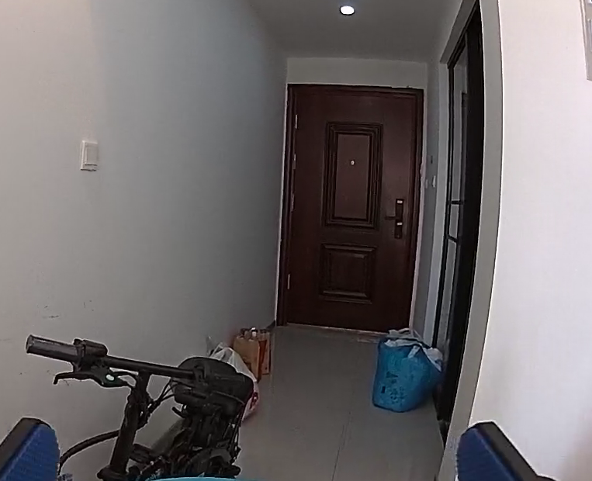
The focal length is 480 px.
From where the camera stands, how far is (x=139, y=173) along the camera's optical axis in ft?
5.69

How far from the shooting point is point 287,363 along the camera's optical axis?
339.8cm

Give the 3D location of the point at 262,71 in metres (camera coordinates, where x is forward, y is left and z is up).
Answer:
(3.390, 0.228, 1.257)

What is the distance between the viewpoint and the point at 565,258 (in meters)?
1.40

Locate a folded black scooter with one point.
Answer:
(177, 412)

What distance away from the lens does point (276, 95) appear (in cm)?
387.5

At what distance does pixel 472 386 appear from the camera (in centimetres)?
154.4

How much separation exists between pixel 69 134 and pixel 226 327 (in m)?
1.93

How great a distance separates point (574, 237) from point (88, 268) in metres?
1.59

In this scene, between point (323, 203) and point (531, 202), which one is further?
point (323, 203)

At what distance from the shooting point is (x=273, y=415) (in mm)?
2521

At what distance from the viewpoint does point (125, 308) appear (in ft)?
5.52

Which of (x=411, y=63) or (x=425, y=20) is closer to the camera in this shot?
(x=425, y=20)

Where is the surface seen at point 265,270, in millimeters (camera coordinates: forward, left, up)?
(3926, 248, -245)

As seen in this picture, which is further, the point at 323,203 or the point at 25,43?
the point at 323,203

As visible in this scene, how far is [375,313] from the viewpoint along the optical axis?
4265 mm

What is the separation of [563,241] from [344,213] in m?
2.91

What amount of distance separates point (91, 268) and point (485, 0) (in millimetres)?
1705
